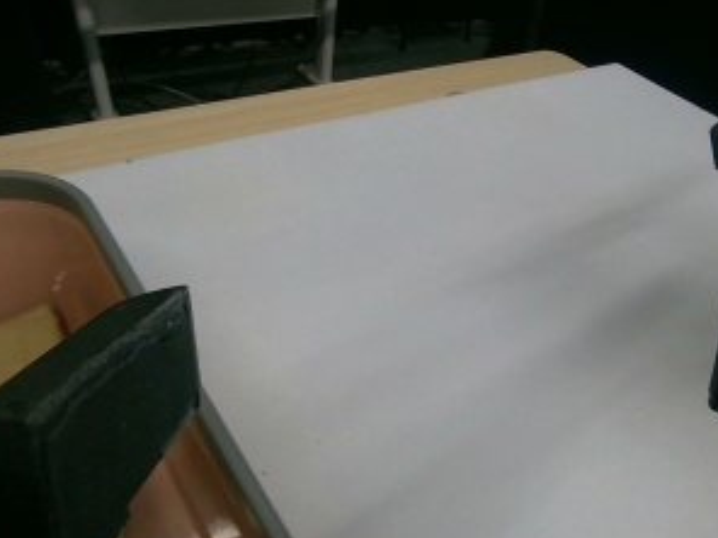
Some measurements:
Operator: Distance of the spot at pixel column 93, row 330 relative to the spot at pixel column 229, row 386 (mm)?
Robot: 202 millimetres
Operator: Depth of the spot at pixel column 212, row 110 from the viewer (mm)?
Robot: 486 millimetres
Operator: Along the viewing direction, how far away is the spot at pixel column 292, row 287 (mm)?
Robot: 316 millimetres
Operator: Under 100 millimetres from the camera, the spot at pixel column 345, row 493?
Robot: No
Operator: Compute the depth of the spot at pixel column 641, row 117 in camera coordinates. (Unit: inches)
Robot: 21.3 inches
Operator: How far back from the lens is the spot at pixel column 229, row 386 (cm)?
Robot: 26.5 centimetres
